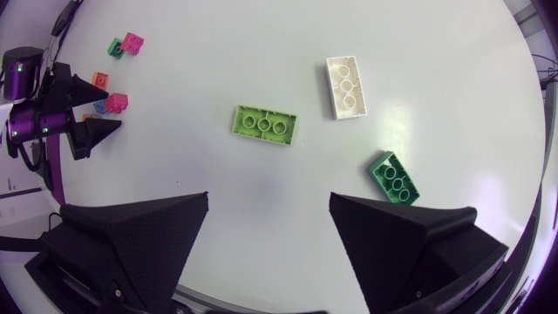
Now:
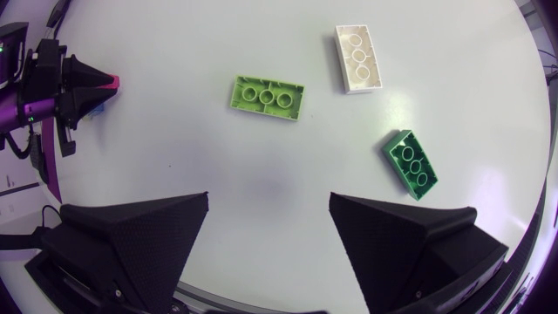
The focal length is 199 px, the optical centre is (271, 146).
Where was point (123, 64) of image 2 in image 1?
[129, 83]
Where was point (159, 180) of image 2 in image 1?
[166, 194]
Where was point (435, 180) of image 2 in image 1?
[417, 195]
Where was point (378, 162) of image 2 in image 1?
[364, 180]
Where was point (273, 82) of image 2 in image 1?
[269, 111]
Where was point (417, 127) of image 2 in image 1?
[402, 147]
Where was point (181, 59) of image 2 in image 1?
[185, 84]
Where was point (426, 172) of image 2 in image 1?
[408, 188]
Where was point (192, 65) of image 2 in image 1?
[195, 91]
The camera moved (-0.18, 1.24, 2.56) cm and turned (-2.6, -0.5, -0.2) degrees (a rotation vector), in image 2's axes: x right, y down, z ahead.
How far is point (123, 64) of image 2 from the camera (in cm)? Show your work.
Same point in image 1: (129, 83)
Lens distortion: too large to triangulate
Depth by eye ≈ 22.7 cm
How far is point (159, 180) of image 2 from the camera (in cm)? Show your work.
Same point in image 1: (166, 194)
Lens distortion: too large to triangulate
Depth by eye ≈ 22.6 cm
